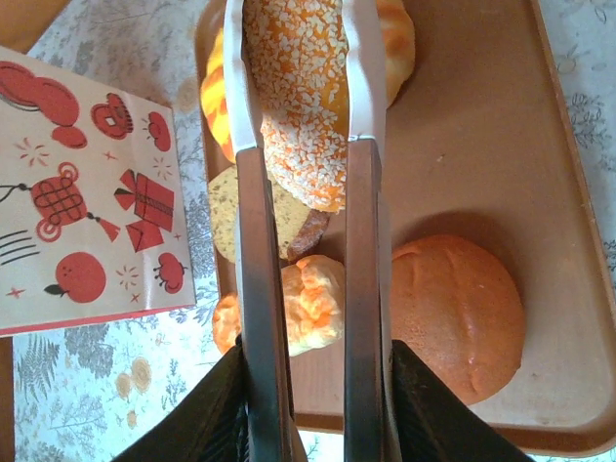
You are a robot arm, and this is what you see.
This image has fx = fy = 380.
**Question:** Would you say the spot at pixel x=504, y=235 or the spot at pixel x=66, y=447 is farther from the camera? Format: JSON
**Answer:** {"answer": "spot at pixel x=66, y=447"}

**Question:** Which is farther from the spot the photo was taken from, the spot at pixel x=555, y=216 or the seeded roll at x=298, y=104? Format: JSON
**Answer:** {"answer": "spot at pixel x=555, y=216"}

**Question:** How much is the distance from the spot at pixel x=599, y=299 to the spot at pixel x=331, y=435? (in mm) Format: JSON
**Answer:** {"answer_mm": 193}

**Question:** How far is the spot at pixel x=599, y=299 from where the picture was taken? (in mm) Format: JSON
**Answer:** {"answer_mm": 187}

